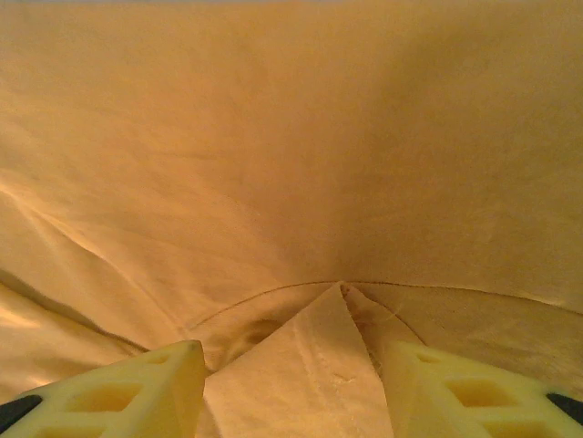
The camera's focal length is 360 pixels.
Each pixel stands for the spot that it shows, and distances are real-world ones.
* **distance from the spot at pixel (127, 396) to the spot at pixel (212, 216):** 9 centimetres.
* **proximity winner the spot at pixel (548, 297) vs the spot at pixel (186, 304):** The spot at pixel (548, 297).
* **estimated depth of the spot at pixel (235, 154):** 15 centimetres.
* **camera distance difference the spot at pixel (247, 138) vs the spot at pixel (127, 396):** 7 centimetres.
* **distance from the spot at pixel (464, 323) to the spot at pixel (247, 138):** 10 centimetres.
* **the spot at pixel (212, 216) observed depth:** 15 centimetres.
